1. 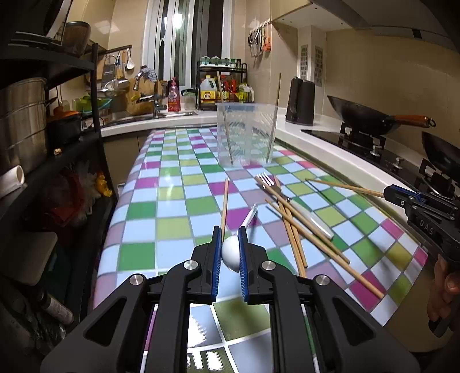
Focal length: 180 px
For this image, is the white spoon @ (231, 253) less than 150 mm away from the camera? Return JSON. {"value": true}
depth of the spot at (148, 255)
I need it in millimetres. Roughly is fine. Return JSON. {"value_mm": 189}
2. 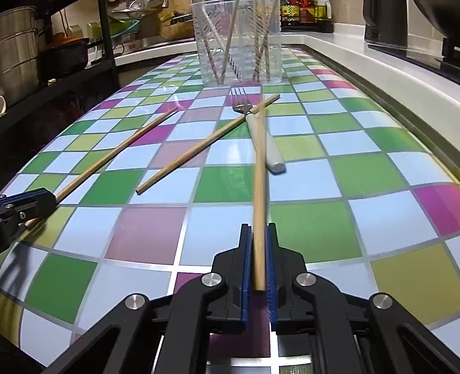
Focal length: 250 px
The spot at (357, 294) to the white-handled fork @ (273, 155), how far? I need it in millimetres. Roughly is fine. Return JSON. {"value_mm": 118}
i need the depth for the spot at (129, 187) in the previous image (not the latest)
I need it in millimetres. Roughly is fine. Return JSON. {"value_mm": 325}
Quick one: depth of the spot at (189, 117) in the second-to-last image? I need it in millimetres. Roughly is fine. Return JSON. {"value_mm": 899}
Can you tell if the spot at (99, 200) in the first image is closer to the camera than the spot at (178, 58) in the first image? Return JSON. {"value": true}
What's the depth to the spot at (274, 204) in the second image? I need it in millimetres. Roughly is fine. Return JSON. {"value_mm": 155}
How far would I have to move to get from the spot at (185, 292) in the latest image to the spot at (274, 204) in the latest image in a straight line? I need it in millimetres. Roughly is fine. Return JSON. {"value_mm": 94}
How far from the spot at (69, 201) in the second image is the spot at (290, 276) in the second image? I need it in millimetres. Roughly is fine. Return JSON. {"value_mm": 191}
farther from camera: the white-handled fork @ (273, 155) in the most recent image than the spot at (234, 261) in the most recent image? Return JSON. {"value": true}
